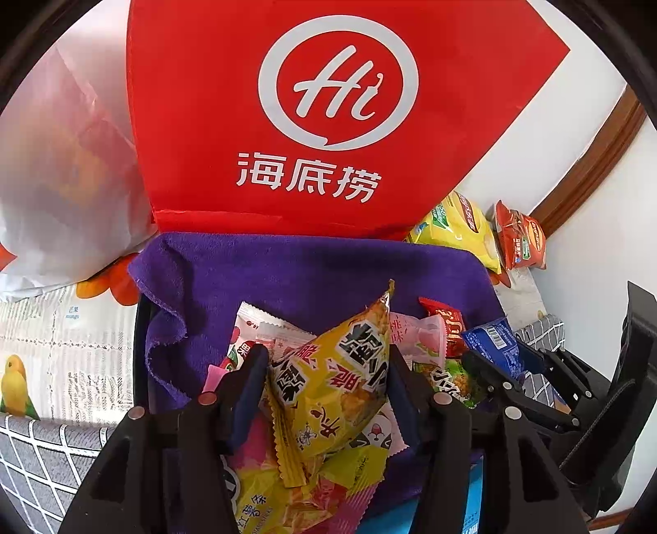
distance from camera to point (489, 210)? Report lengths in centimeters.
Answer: 39.6 cm
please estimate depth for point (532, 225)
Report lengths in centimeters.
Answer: 37.0 cm
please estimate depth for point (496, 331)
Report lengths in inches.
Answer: 6.7 in
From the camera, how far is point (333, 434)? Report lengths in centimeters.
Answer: 8.6 cm
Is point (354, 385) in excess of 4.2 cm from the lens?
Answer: yes
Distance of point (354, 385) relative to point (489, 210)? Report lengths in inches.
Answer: 18.5 in
